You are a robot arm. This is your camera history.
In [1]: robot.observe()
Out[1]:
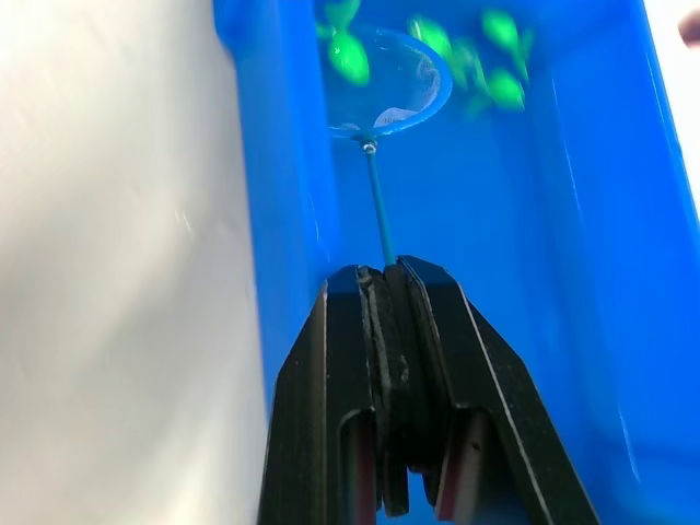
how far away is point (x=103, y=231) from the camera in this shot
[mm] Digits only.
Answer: 141
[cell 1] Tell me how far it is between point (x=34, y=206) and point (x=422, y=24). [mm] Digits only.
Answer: 178
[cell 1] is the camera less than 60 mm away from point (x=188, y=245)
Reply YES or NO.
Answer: NO
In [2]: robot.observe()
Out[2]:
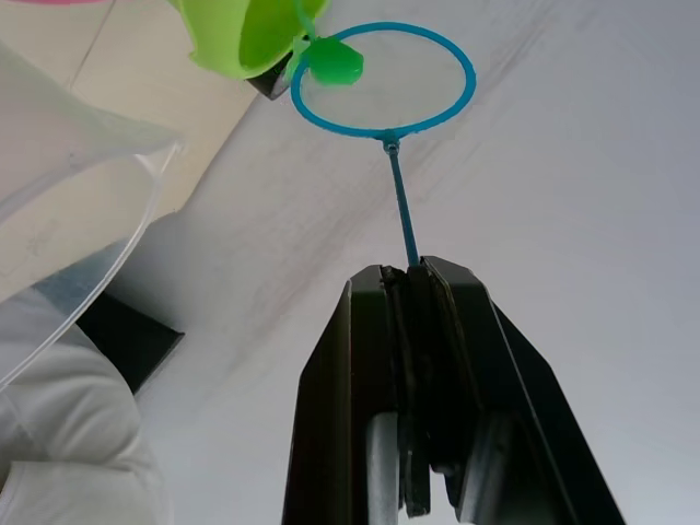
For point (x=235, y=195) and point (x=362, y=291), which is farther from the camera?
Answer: point (x=235, y=195)
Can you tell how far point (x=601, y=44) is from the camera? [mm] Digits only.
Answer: 540
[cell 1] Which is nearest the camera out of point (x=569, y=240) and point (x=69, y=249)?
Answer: point (x=69, y=249)
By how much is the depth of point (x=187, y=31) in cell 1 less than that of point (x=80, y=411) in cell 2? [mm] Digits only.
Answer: 423
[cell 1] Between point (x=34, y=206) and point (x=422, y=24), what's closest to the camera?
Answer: point (x=34, y=206)
